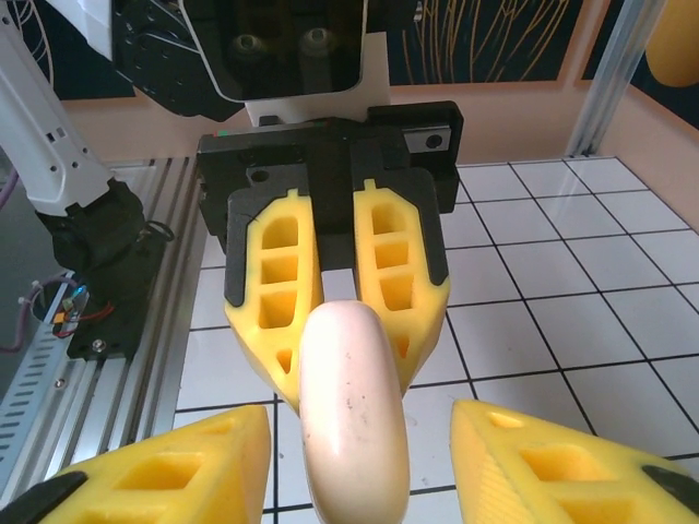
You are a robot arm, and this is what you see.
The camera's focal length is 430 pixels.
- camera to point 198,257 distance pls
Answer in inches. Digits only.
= 22.7
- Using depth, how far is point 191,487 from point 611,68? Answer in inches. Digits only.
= 34.9
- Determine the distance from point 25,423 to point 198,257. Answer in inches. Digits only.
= 10.1
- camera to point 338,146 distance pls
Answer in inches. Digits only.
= 5.9
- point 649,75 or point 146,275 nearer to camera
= point 146,275
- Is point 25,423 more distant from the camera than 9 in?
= Yes.
